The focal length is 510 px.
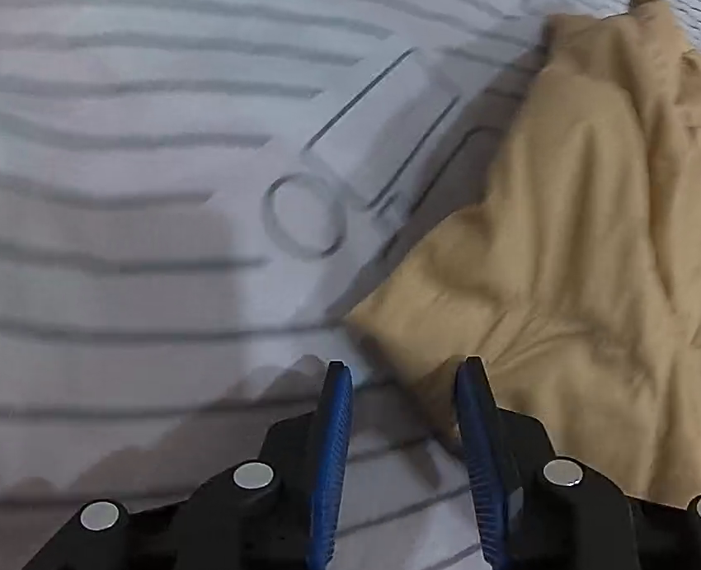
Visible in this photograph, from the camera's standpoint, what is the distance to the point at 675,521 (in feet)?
0.210

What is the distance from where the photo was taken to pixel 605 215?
0.129m

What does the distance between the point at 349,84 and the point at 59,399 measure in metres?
0.126

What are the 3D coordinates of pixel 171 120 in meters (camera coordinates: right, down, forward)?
(-0.049, -0.043, 0.127)

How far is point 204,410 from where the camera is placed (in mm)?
114

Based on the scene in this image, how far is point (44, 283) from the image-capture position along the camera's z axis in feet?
0.341

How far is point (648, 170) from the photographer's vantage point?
0.450 ft

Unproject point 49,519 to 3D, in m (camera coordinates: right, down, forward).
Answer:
(-0.069, 0.053, 0.092)

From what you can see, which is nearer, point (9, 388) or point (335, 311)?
point (9, 388)

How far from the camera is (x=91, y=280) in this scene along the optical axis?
0.360ft

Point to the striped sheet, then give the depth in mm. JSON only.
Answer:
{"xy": [25, 159], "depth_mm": 107}

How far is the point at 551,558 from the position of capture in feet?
0.206

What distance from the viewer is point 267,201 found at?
0.136m

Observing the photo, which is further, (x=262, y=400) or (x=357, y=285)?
(x=357, y=285)

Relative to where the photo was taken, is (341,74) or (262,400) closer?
(262,400)

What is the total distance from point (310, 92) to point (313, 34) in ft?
0.083

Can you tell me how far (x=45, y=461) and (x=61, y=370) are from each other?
2.1cm

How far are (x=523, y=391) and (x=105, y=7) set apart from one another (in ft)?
0.523
